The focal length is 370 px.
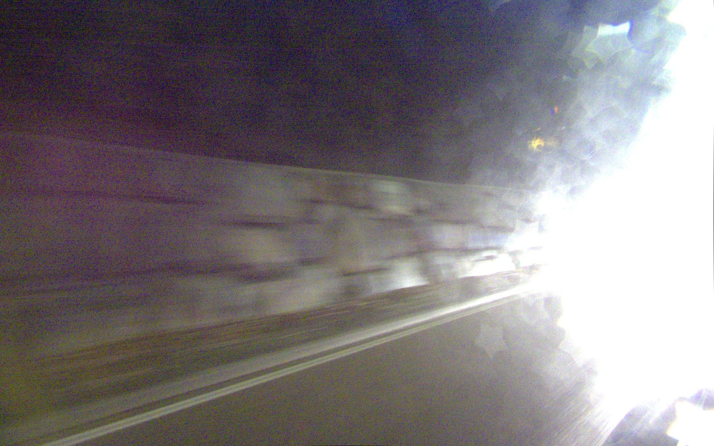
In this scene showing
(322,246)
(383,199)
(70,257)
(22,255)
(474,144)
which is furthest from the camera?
(474,144)

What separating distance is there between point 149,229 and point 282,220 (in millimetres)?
1769

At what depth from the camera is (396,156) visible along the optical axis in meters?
13.4

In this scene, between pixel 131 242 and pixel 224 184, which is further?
pixel 224 184

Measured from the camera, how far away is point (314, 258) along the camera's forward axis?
5746mm

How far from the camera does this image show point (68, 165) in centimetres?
375

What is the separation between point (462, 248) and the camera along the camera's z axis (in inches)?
337

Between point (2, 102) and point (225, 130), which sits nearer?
point (2, 102)

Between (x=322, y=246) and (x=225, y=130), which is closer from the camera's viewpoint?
(x=322, y=246)

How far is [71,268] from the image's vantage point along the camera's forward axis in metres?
3.77

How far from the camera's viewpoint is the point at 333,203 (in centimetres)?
610

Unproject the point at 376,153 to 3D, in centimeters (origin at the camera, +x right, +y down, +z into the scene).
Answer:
(83, -214, 1264)

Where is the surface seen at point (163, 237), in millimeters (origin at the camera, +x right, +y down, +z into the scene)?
(-2203, 207, 4296)

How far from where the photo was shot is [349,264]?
20.1 ft

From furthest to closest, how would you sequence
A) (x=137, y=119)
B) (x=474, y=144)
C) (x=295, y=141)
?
(x=474, y=144) → (x=295, y=141) → (x=137, y=119)

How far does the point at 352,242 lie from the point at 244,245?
77.5 inches

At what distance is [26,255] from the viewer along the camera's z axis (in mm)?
3477

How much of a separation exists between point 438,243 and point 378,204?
187 cm

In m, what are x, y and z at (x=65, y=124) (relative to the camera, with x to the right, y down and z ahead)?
(-5.13, -1.62, 6.60)

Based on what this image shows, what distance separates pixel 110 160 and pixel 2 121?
3.50m

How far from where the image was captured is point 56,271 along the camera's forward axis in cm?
370

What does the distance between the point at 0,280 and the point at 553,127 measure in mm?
24480

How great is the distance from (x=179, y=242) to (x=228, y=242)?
1.99ft
